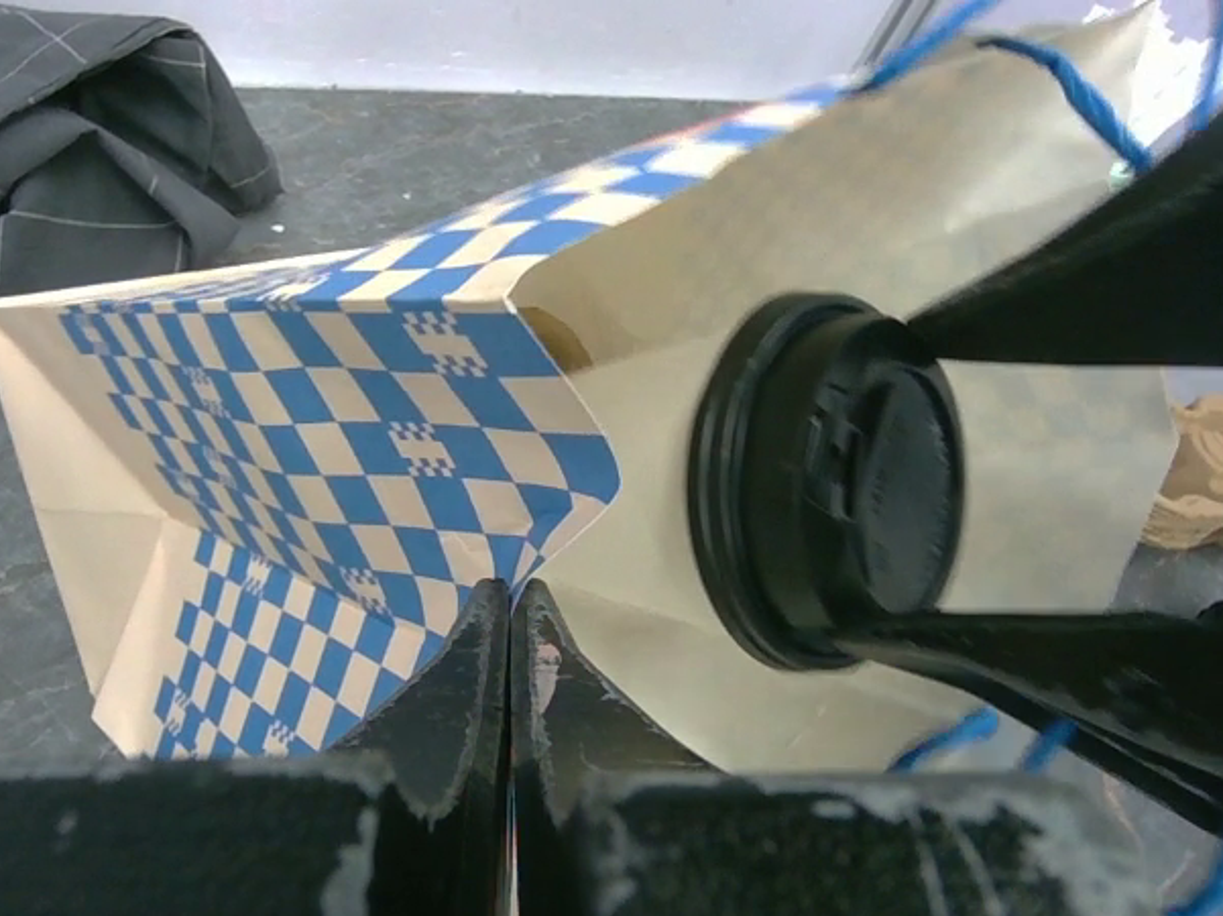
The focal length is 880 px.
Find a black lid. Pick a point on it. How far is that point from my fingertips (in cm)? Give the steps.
Where the fingertips would meet: pixel (511, 601), depth ≈ 14.9 cm
Black lid: pixel (823, 446), depth ≈ 18.1 cm
Forward = object depth - fingertip depth = 18.1 - 14.9 = 3.2 cm
Right of the fingertips ≈ 6.4 cm
Down from the fingertips ≈ -2.8 cm
Straight-line distance = √(forward² + right² + down²) = √(3.2² + 6.4² + (-2.8)²) = 7.7 cm
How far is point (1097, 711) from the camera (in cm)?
12.7
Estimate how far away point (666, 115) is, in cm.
76.8
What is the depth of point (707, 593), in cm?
19.0
